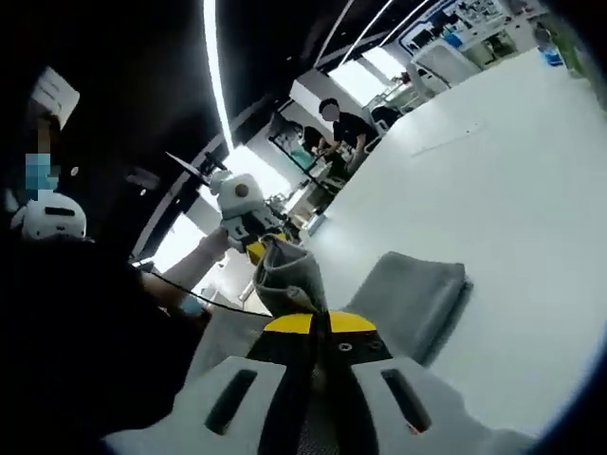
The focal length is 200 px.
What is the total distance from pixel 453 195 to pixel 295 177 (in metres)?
4.691

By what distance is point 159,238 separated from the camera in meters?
3.775

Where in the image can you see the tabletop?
[503,227]

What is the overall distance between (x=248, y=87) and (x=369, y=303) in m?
4.071

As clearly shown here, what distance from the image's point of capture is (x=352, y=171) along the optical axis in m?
2.404

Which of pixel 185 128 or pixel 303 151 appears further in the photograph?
pixel 185 128

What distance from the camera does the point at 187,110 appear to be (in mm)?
2296

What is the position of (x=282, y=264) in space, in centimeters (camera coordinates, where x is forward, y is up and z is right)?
(13.3, -3.0, -2.2)

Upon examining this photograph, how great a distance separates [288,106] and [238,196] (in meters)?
5.353

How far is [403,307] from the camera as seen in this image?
0.235 metres

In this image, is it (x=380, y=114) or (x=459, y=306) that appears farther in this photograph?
(x=380, y=114)

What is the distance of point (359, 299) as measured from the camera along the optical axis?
32.6 cm

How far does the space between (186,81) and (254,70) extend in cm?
143.0

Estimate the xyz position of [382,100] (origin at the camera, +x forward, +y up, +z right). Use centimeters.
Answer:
(278.8, 200.5, 114.5)

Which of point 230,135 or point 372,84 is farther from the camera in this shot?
point 372,84

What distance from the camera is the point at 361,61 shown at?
452.1cm

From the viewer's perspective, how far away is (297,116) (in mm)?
4753

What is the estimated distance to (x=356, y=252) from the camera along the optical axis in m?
0.469
